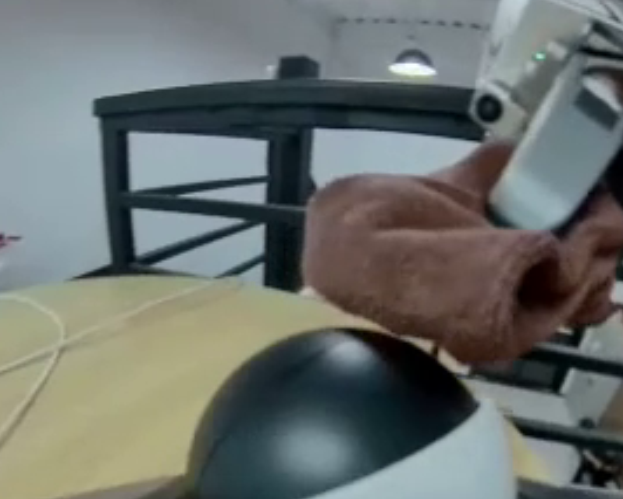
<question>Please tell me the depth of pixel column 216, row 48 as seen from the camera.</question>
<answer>246.5cm.</answer>
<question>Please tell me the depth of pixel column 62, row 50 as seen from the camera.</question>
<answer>150.7cm.</answer>
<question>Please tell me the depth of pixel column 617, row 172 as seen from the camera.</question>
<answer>14.1cm.</answer>
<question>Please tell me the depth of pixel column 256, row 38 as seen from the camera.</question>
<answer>282.7cm.</answer>
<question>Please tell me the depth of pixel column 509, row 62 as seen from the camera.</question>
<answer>17.5cm.</answer>
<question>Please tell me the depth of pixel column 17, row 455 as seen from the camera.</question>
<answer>14.3cm.</answer>
